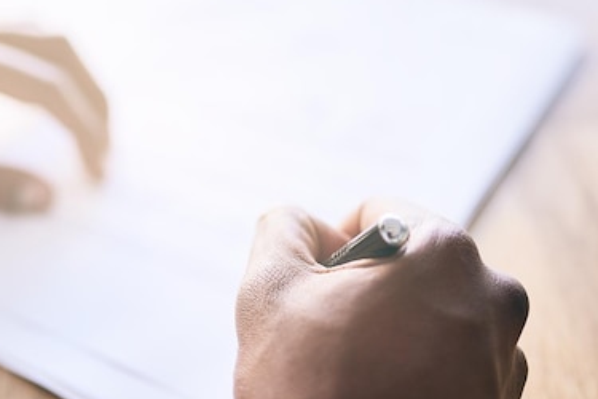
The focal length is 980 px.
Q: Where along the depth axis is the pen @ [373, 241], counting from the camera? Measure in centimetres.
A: Around 28.2 centimetres
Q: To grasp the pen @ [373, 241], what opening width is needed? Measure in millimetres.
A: Around 9 millimetres
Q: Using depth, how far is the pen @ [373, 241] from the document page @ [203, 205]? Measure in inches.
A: Around 4.8 inches
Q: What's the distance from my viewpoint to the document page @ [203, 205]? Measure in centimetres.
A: Around 39.2 centimetres
